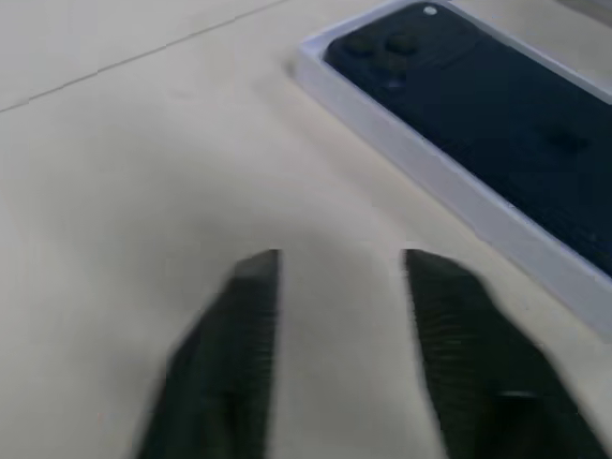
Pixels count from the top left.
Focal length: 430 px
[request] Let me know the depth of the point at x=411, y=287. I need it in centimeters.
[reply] around 9.4cm
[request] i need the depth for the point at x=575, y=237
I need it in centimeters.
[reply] around 14.0cm
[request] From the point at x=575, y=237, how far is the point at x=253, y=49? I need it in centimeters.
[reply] around 17.5cm
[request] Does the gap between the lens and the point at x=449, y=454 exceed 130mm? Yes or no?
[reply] no
